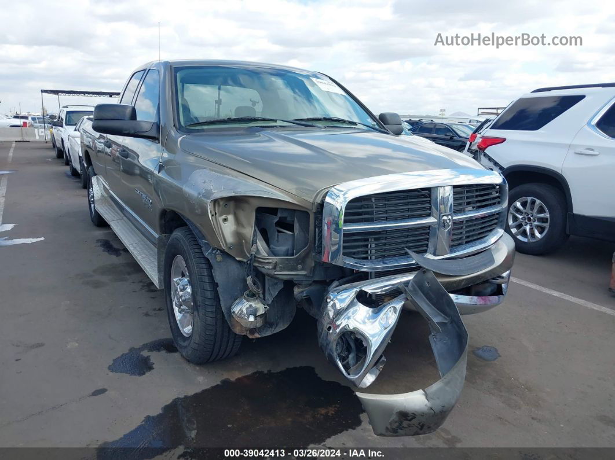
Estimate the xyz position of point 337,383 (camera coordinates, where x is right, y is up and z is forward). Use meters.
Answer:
(0.19, -0.99, 3.23)

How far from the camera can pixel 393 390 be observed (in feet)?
10.4

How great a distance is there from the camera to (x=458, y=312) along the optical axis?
2443 mm

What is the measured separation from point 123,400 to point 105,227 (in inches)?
185

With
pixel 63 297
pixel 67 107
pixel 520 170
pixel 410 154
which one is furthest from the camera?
pixel 67 107

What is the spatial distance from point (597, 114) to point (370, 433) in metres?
4.72

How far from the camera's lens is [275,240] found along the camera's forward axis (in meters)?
2.76

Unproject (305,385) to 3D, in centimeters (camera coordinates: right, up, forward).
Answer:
(-1, -99, 320)

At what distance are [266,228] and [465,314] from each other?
1.31 m

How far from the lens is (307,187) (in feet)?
8.62

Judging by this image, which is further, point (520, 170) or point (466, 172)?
point (520, 170)

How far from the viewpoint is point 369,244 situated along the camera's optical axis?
270cm

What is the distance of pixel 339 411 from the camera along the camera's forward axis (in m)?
2.95

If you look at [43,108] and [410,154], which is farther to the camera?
[43,108]

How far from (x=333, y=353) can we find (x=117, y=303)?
8.48 ft

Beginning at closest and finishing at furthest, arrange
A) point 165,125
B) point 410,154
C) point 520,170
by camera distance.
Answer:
point 410,154
point 165,125
point 520,170

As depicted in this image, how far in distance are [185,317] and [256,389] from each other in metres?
0.73

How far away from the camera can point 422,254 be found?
113 inches

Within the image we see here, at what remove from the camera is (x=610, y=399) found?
124 inches

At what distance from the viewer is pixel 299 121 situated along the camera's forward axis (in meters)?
3.87

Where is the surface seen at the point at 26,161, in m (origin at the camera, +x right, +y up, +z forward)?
(-9.18, 2.25, 16.30)

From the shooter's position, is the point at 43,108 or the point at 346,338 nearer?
the point at 346,338

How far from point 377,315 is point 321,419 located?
0.80m
